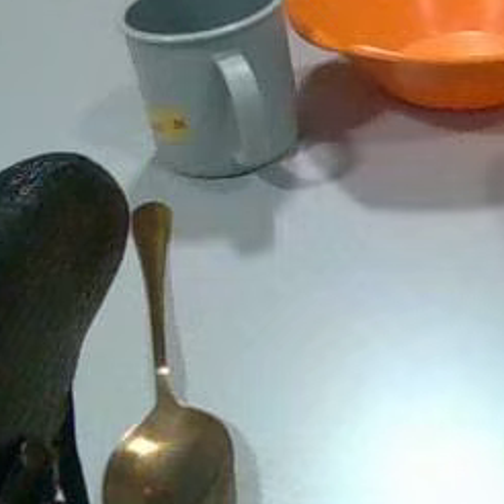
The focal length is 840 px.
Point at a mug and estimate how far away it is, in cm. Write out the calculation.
Position in the image: (207, 37)
Endpoints: (140, 87), (290, 65)
Span in pixels = √((290 - 140)² + (87 - 65)²) = 152 px
Physical span ≈ 7.2 cm
Depth = focal length × physical span / span in pixels = 840 × 7.2 / 152 = 39.8 cm
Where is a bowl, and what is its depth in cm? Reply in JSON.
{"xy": [466, 15], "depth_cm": 49.5}
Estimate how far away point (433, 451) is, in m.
0.266
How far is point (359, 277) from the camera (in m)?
0.339
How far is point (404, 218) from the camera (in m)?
0.368
